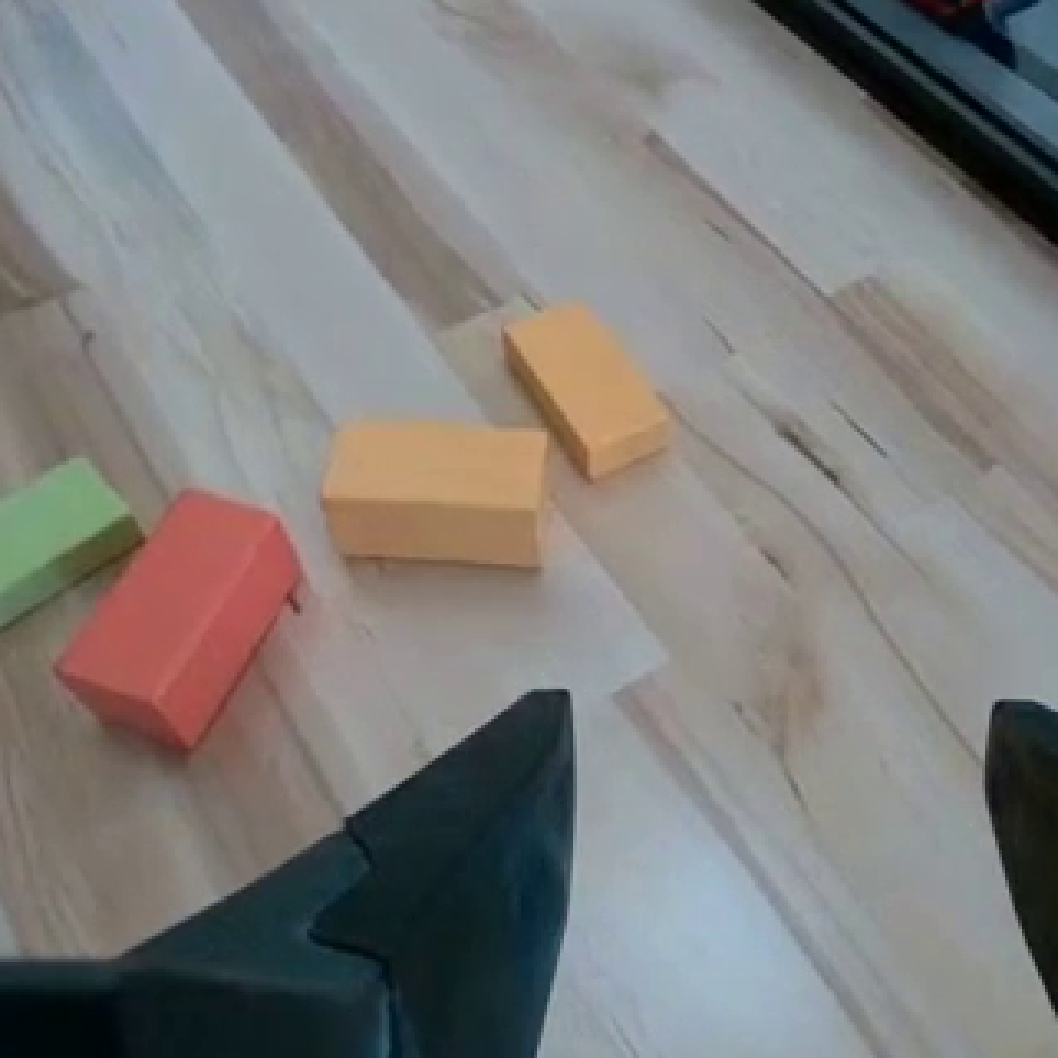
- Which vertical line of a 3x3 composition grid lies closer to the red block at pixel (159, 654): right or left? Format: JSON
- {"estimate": "left"}
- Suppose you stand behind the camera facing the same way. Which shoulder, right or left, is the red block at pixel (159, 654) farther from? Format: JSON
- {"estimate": "right"}
